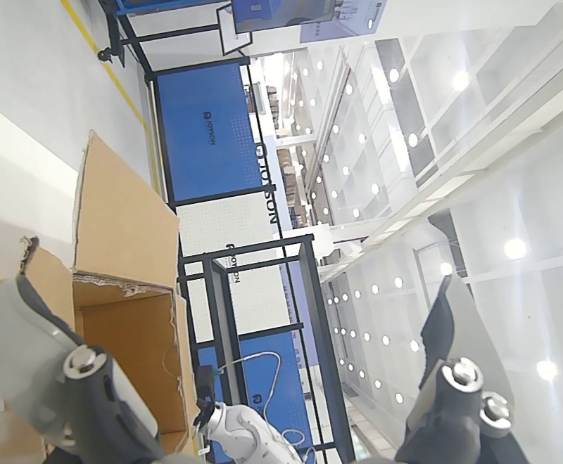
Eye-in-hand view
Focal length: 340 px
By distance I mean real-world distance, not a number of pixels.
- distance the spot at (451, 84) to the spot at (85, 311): 522 cm
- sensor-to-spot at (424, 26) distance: 396 cm
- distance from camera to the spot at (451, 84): 457 cm
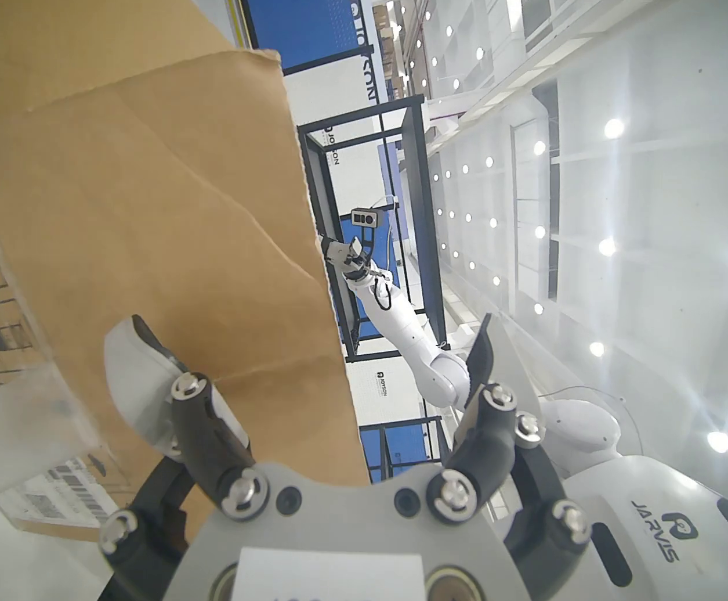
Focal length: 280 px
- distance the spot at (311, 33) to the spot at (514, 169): 362 cm
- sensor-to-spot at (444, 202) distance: 606 cm
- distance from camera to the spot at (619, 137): 340 cm
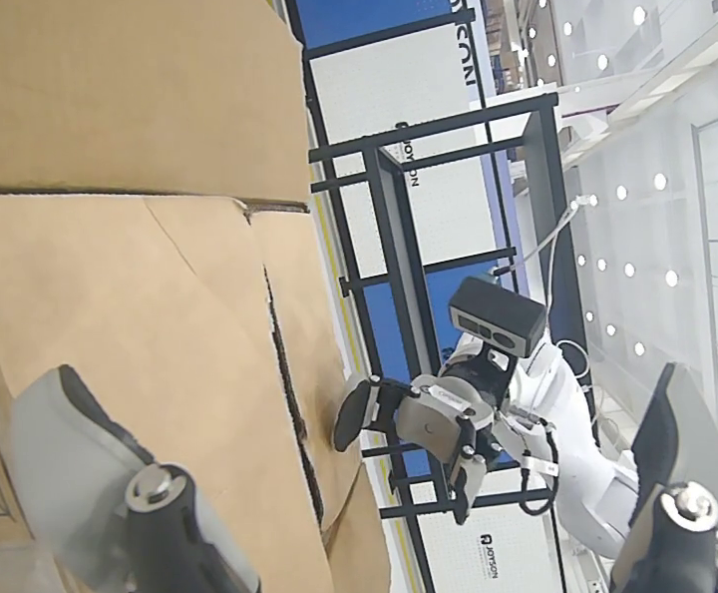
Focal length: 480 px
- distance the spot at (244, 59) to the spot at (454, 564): 382 cm
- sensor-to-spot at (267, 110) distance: 32 cm
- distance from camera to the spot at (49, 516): 8 cm
